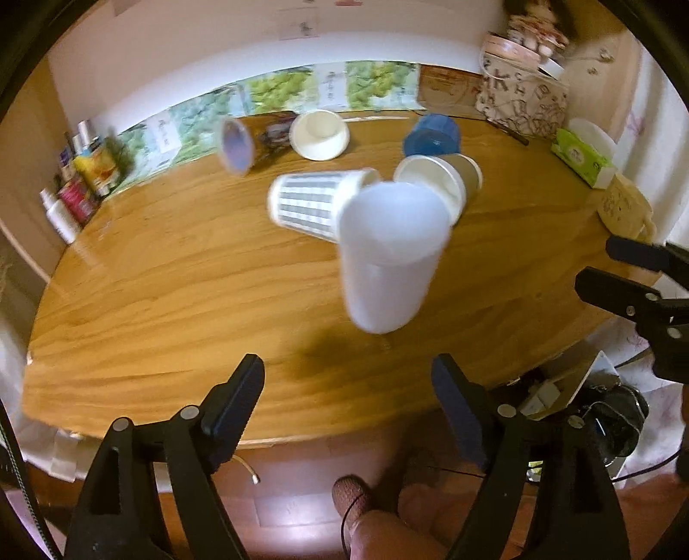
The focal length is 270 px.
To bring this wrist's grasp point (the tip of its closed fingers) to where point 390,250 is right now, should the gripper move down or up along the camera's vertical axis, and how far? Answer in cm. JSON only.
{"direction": "up", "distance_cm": 5.2}

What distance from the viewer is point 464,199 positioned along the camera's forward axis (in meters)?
0.207

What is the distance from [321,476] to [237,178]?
856mm

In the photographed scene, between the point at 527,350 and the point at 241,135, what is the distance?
1.265 ft

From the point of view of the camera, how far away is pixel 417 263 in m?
0.117

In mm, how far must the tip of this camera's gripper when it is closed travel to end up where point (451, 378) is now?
56

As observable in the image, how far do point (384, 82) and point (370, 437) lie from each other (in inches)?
38.55

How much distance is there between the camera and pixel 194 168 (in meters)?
0.354

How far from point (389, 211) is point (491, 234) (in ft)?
0.562

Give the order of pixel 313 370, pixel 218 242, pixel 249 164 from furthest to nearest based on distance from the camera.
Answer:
pixel 249 164, pixel 218 242, pixel 313 370

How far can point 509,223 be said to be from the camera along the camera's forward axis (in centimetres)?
25.0

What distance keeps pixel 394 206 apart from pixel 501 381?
0.146 metres

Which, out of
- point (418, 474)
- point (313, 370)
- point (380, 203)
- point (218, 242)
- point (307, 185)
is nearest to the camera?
point (380, 203)

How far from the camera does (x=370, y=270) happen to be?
12.1cm

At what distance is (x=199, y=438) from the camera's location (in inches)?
2.57

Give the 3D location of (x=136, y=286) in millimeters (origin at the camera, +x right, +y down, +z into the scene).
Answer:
(-230, -2, 225)

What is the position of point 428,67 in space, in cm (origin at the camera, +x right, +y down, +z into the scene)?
(17.5, -46.3, 39.1)

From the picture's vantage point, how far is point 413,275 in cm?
12.6

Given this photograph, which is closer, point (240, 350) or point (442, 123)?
point (240, 350)

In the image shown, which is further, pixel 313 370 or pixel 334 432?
pixel 313 370

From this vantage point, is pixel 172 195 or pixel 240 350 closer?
pixel 240 350

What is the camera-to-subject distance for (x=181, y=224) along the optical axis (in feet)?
0.899

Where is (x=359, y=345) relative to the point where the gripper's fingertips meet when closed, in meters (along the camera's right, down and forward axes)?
(0.011, 0.006, 0.055)

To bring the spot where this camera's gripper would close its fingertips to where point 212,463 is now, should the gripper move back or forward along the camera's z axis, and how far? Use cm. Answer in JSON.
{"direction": "back", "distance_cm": 7.0}

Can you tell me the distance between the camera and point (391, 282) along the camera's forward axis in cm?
12.7

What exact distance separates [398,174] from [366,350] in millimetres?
160

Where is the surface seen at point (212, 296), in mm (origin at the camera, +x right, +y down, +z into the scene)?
(-117, 7, 213)
